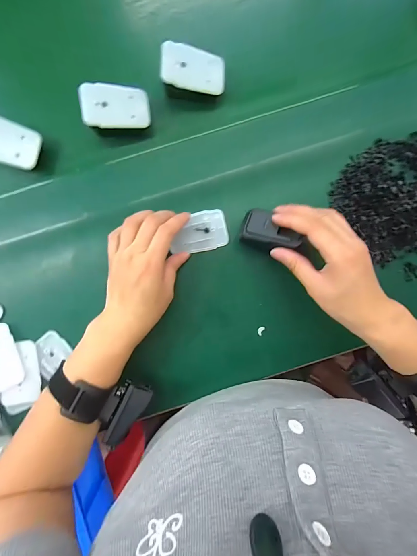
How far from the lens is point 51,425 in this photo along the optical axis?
284 mm

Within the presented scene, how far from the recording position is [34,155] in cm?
31.7

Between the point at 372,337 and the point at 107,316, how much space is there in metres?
0.256

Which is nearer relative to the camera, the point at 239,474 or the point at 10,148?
the point at 239,474

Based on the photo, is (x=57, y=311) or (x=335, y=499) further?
(x=57, y=311)

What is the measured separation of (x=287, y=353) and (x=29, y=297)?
311 millimetres

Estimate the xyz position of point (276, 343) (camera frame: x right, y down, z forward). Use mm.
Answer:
(82, 80, 351)

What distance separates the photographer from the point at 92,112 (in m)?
0.299

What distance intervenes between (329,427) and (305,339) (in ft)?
0.452

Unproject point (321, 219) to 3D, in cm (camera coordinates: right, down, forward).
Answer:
(10.6, -5.5, 27.4)

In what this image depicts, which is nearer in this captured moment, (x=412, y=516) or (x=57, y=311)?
(x=412, y=516)

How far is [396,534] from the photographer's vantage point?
0.529ft

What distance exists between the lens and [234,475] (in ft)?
0.615

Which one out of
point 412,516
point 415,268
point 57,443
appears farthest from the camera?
point 415,268

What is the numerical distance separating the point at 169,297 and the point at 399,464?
228 mm

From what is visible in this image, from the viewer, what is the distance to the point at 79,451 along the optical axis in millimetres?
298

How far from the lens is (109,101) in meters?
0.305

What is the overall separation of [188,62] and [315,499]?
1.286ft

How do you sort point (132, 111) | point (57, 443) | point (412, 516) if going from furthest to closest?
point (132, 111), point (57, 443), point (412, 516)

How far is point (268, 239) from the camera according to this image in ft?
1.012

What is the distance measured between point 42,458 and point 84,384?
82 millimetres

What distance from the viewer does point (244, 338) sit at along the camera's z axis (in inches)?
13.88

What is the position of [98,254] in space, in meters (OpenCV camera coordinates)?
(-0.133, -0.028, 0.350)
